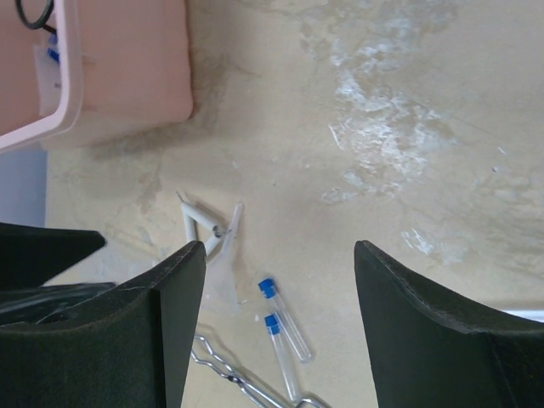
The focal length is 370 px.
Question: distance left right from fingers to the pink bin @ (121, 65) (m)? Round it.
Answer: left by 0.14 m

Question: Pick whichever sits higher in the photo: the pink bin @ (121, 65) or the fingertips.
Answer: the pink bin @ (121, 65)

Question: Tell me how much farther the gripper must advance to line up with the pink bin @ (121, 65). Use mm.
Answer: 210 mm

